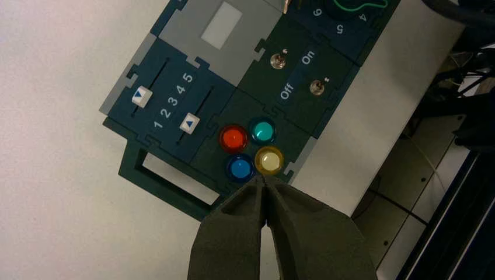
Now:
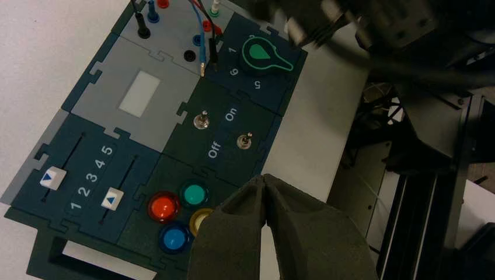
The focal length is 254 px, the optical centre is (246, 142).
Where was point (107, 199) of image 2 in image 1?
[186, 122]
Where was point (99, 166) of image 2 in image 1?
[180, 92]
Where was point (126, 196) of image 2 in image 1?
[202, 123]
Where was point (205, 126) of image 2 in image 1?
[280, 66]
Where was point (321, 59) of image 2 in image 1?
[412, 10]
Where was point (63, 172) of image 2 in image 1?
[150, 93]
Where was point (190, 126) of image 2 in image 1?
[266, 65]
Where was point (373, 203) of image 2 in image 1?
[428, 176]
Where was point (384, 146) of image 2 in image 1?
[455, 119]
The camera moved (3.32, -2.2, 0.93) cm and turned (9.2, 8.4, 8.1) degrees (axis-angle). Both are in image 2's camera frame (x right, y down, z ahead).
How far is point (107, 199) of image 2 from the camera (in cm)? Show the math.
Match in image 1: (186, 122)
Lens distortion: small
With the camera's turn undone = (186, 122) rotated by (-9.2, -8.4, -8.1) degrees = (145, 175)
Parallax in x = 145 − 107 = 38 px
Pixels from centre = 145 − 246 = -101 px
Depth = (focal length × move right − pixels from centre × move ahead) ÷ parallax = (254 × 3.32 − (-101) × 0.93) ÷ 38 = (843.28 − (-93.93)) ÷ 38 = 937.21 ÷ 38 = 24.7 cm
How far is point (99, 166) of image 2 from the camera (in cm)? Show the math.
Match in image 1: (180, 92)
Lens distortion: small
With the camera's turn undone = (180, 92) rotated by (-9.2, -8.4, -8.1) degrees = (136, 145)
Parallax in x = 136 − 99 = 37 px
Pixels from centre = 136 − 246 = -110 px
Depth = (focal length × move right − pixels from centre × move ahead) ÷ parallax = (254 × 3.32 − (-110) × 0.93) ÷ 37 = (843.28 − (-102.3)) ÷ 37 = 945.58 ÷ 37 = 25.6 cm
